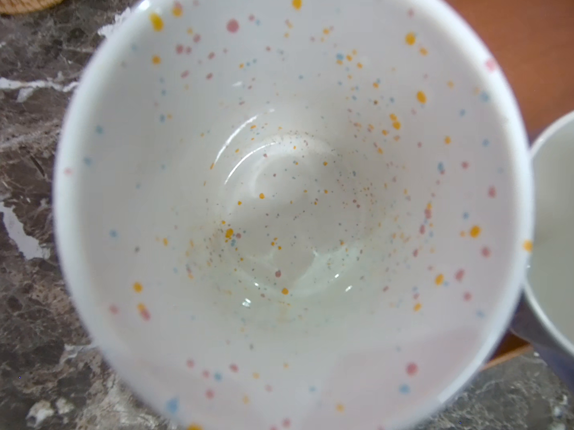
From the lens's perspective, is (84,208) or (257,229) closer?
(84,208)

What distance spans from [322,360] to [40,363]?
204 millimetres

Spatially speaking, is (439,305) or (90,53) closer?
(439,305)

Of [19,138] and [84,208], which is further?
[19,138]

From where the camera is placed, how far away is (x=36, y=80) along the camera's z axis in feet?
0.636

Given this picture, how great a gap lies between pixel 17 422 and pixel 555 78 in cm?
40.7

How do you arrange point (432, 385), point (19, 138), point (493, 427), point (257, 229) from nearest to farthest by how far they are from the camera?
point (432, 385) < point (257, 229) < point (493, 427) < point (19, 138)

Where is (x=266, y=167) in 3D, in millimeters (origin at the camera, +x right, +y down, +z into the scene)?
(-11, -24, 143)

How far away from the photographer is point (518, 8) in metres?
0.180

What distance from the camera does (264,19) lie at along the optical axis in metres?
0.060

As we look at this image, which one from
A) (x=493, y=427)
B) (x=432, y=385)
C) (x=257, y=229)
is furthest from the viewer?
(x=493, y=427)

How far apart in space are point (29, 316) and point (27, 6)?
19.8cm

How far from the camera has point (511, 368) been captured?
166mm

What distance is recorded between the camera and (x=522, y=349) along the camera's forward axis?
0.153 m

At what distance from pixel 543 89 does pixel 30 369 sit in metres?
0.377

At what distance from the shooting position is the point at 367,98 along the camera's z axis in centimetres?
7.7

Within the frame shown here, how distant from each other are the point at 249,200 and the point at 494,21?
0.680 ft

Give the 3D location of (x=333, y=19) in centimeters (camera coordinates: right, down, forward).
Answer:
(1.1, -4.1, 5.9)

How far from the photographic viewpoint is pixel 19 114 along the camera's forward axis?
0.631 feet

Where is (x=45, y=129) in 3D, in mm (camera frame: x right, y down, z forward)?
(-165, -55, 191)

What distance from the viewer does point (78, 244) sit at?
49mm

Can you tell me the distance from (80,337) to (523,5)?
365 mm

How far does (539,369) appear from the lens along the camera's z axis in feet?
0.544
